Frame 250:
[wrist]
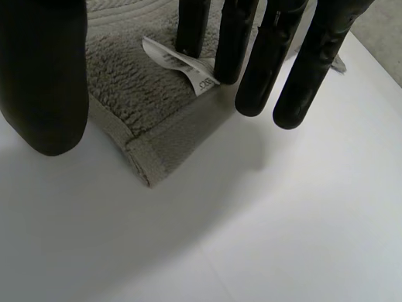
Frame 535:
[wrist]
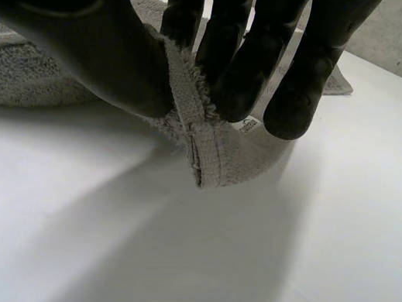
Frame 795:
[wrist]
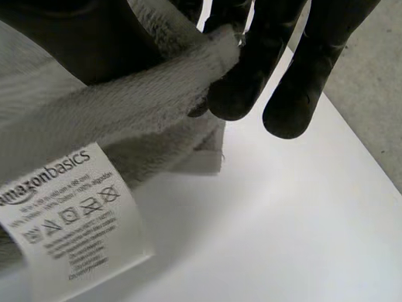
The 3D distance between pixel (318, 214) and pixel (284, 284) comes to 4 inches.
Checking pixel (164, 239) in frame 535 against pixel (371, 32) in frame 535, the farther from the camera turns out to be pixel (371, 32) in frame 535.
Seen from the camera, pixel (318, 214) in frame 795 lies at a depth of 13 inches.
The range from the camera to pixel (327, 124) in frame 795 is 19 inches.
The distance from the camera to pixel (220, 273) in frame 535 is 5 inches.
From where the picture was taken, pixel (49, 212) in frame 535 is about 5 inches away.
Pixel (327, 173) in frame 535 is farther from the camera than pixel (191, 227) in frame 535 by 3 inches.
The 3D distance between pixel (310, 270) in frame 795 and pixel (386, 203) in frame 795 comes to 10 inches.
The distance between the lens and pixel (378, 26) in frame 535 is 21 inches.
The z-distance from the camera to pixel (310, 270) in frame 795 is 11 inches.
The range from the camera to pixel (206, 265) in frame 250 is 4 inches.
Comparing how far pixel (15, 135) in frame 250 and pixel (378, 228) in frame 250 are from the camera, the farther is pixel (378, 228) in frame 250.
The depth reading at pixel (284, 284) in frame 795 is 10 inches.
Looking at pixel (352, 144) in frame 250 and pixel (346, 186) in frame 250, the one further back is pixel (352, 144) in frame 250.
